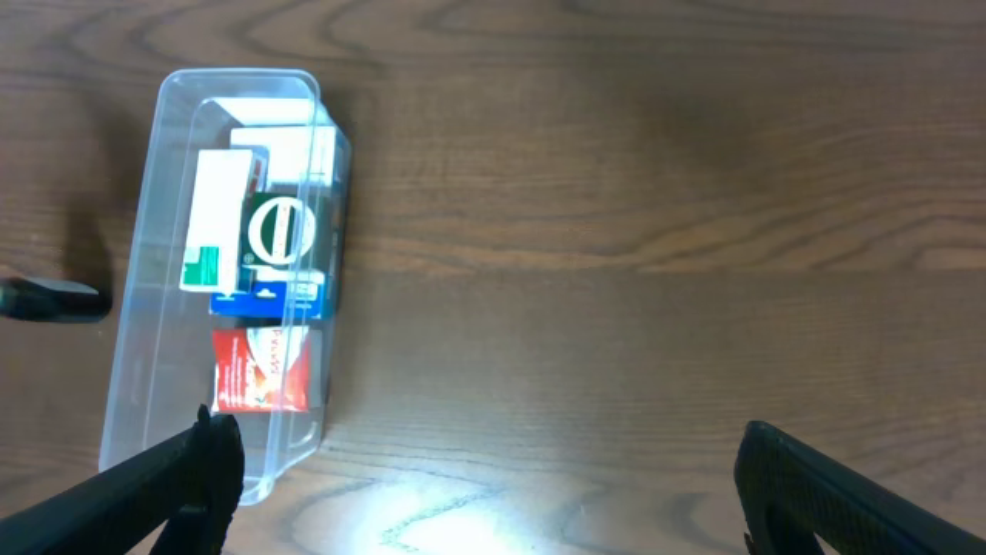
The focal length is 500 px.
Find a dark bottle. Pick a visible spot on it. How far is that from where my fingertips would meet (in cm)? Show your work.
Where the fingertips would meet: at (487, 458), depth: about 9.5 cm
Dark bottle: at (36, 299), depth: about 40.5 cm
Ahead = object depth - fingertip depth = 40.5 - 9.5 = 31.0 cm
Right of the fingertips: about -37.0 cm
Down from the fingertips: about -1.5 cm
Total distance = sqrt(ahead^2 + right^2 + down^2) = sqrt(31.0^2 + (-37.0)^2 + (-1.5)^2) = 48.3 cm
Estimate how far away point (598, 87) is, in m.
0.452
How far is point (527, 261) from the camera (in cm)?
43.8
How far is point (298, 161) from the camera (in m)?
0.436
